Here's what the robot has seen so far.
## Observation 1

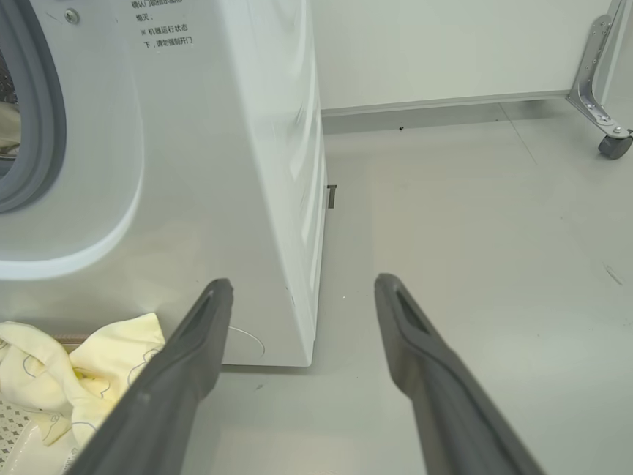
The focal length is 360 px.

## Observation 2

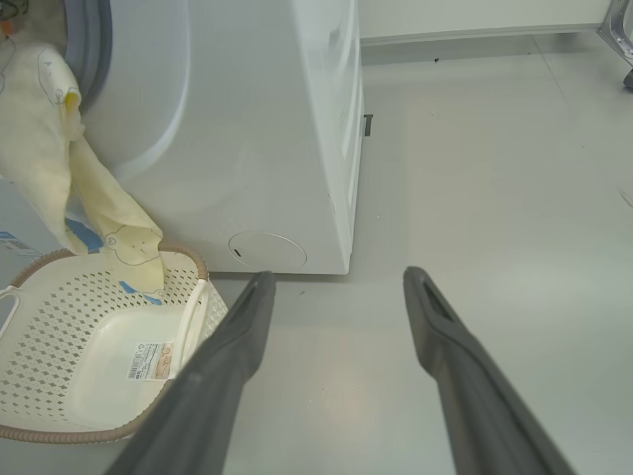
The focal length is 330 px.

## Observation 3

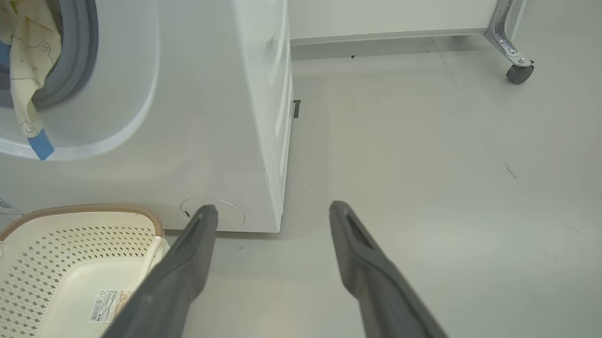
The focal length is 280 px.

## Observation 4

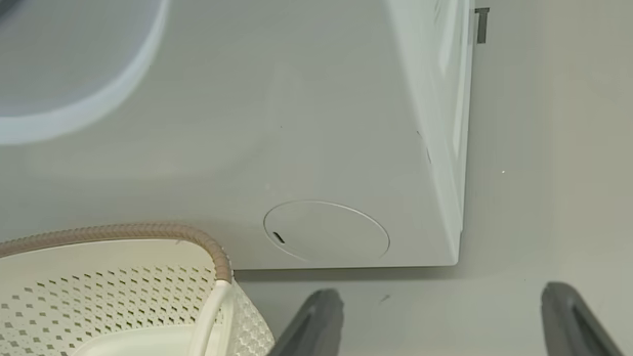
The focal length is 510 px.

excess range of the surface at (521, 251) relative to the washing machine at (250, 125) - 4 in
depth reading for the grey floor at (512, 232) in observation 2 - 20 in
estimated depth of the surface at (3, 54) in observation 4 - 15 in
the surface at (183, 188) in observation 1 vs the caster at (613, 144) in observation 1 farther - the caster at (613, 144) in observation 1
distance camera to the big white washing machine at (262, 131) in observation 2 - 11 in
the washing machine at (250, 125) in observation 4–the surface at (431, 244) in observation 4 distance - 7 in
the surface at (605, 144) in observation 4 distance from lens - 20 in
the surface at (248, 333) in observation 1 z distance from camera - 17 in
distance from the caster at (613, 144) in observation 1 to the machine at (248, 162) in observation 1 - 34 in
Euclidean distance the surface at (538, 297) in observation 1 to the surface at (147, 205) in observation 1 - 22 in
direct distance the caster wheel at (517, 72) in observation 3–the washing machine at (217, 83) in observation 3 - 34 in
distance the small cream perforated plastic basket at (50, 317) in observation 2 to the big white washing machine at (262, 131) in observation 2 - 17 in
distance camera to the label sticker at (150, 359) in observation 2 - 19 in
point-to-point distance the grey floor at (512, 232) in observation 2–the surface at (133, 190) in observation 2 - 22 in
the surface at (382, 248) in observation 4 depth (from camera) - 18 in
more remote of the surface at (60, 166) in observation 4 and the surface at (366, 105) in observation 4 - the surface at (60, 166) in observation 4
